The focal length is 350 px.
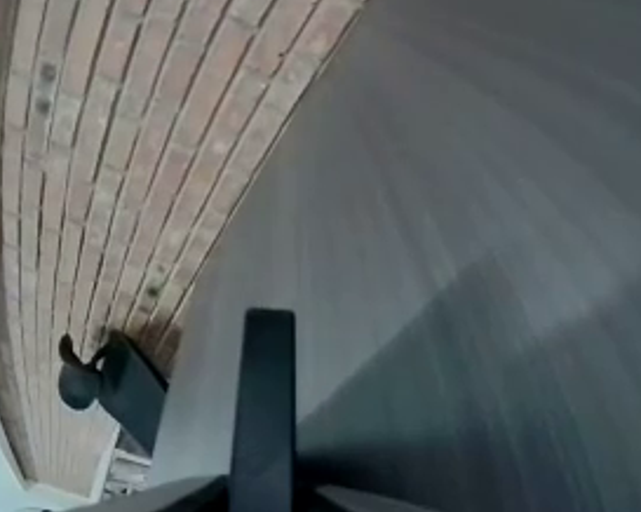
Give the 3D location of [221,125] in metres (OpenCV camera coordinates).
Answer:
(-0.176, -0.244, 0.626)

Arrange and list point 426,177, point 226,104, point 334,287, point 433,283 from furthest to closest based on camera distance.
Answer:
point 226,104 → point 334,287 → point 426,177 → point 433,283

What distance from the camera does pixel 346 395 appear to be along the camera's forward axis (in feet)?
0.605

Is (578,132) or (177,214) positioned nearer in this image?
(578,132)

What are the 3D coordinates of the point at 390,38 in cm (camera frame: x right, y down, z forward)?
(7.9, -22.9, 35.5)

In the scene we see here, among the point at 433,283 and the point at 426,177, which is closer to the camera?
the point at 433,283

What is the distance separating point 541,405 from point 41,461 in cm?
324.2

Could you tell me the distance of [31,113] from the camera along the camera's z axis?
552 mm

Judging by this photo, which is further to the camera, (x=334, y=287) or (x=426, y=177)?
(x=334, y=287)

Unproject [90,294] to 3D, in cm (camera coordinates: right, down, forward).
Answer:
(-65.3, 10.0, 87.8)

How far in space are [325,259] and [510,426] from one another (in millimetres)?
192

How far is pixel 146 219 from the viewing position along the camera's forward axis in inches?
29.21

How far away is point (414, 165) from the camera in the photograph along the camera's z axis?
0.225 meters

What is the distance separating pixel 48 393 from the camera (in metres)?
1.252

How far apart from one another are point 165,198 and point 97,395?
706 mm

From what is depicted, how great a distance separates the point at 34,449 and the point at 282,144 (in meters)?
2.738

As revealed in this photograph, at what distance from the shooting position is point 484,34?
8.30 inches

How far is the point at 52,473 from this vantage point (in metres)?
2.086

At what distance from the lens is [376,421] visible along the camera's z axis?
0.156 m

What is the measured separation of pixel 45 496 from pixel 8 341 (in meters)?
2.792

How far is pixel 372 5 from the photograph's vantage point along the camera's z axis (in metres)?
0.476

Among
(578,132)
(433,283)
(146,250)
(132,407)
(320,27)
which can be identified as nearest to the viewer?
(578,132)

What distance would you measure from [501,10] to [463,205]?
14.8cm
